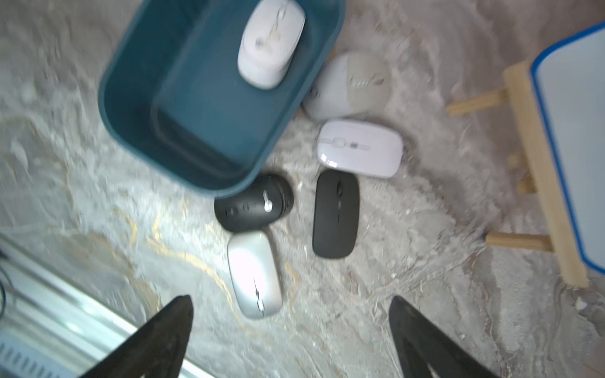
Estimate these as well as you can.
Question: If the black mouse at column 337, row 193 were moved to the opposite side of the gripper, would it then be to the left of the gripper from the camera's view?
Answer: Yes.

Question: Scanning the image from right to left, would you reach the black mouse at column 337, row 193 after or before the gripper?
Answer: Before.

